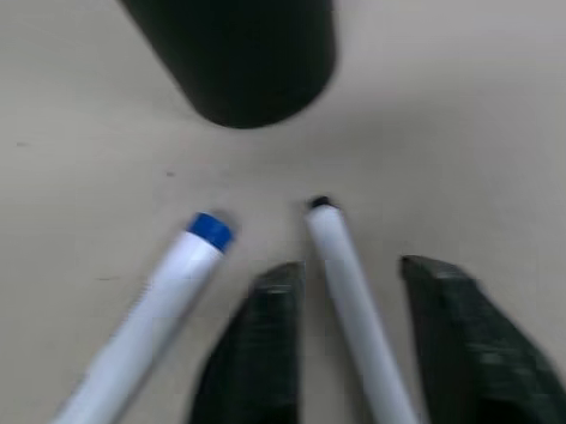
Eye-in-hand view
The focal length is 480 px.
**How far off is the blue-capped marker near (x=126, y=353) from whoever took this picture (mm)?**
Approx. 127 mm.

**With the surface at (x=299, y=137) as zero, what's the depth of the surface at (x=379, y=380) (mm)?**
Approx. -54 mm.

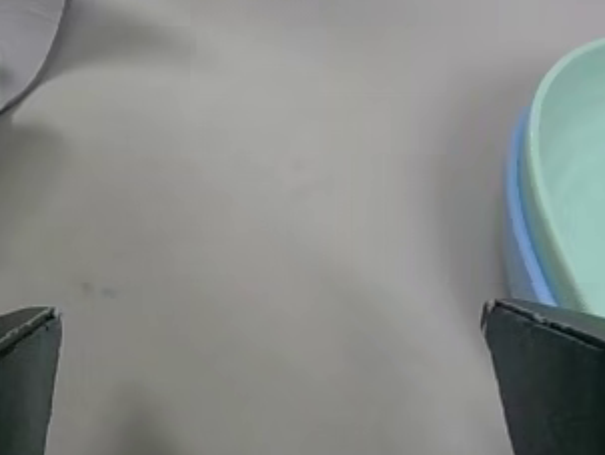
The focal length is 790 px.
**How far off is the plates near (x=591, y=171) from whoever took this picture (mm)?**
Approx. 210 mm.

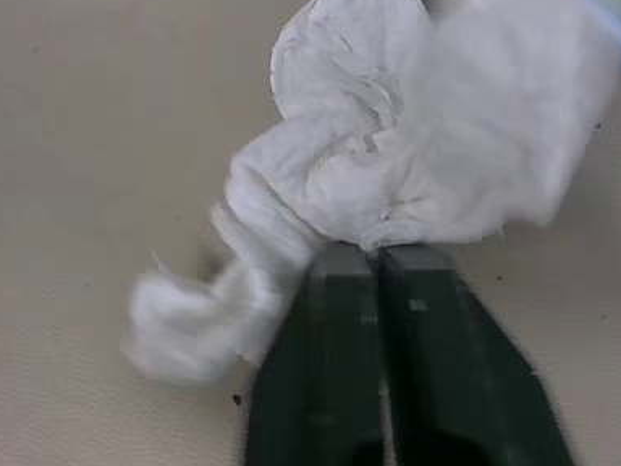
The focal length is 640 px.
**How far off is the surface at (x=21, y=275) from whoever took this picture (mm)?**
Approx. 112 mm.

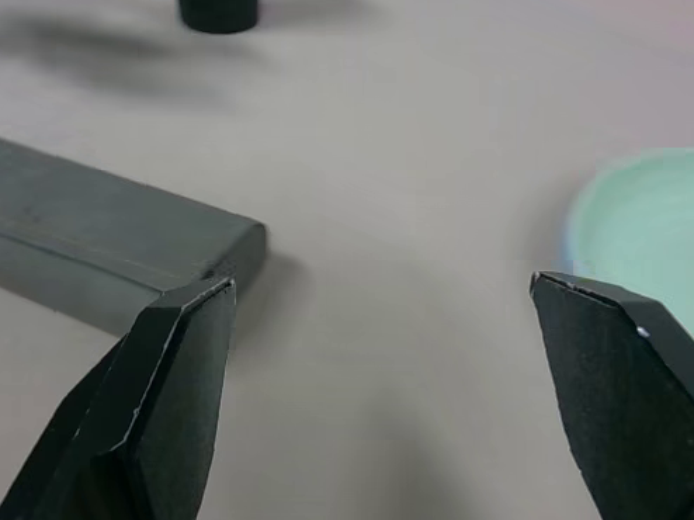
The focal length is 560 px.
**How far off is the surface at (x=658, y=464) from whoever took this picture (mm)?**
Approx. 69 mm.

